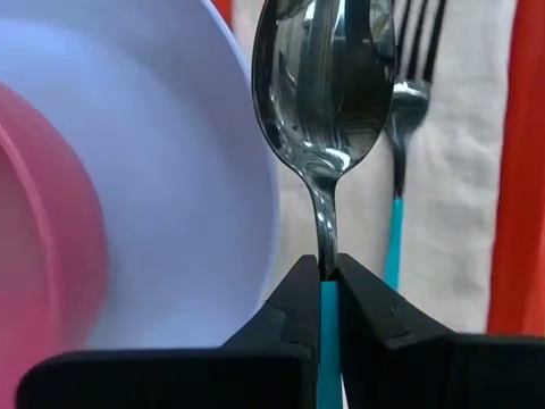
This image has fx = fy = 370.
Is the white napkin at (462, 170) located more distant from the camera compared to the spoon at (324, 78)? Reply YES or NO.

YES

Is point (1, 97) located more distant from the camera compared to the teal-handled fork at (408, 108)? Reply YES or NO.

NO

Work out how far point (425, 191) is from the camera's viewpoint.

Roughly 16.4 cm

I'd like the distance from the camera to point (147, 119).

Roughly 17.8 cm

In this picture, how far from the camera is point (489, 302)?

Roughly 16.3 cm

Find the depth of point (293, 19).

Roughly 9.5 cm

